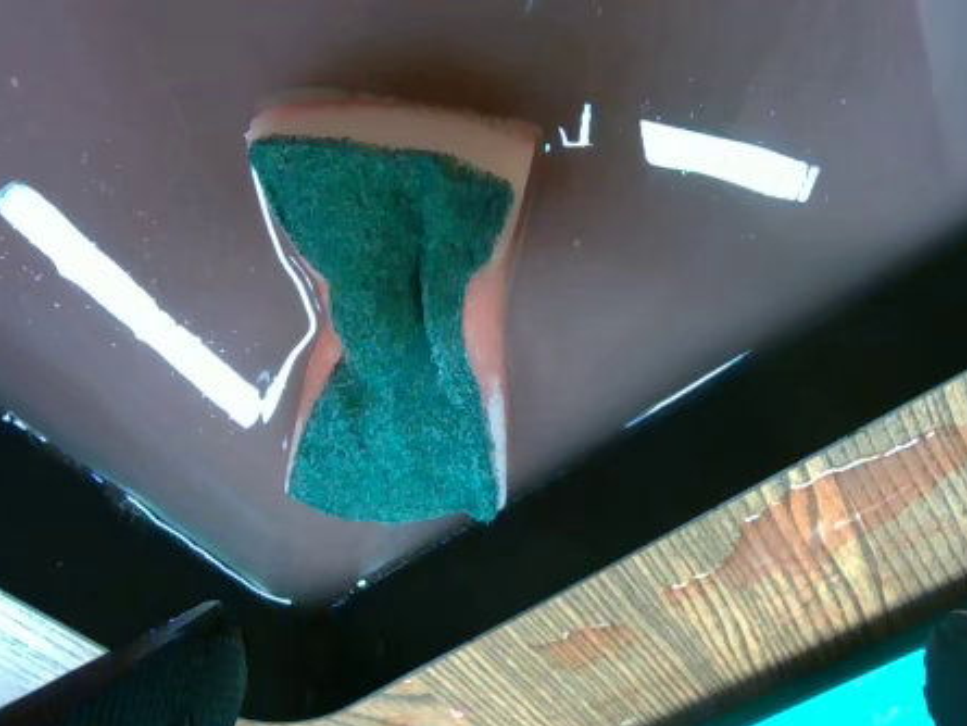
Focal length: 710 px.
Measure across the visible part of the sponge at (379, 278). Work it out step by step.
Real size ≈ 8.8 cm
Edges: (359, 518), (395, 104)
Size in the image = √((395 − 359)² + (518 − 104)²) = 416 px
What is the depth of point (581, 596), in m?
0.238
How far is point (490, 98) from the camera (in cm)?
14.5
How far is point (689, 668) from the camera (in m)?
0.268
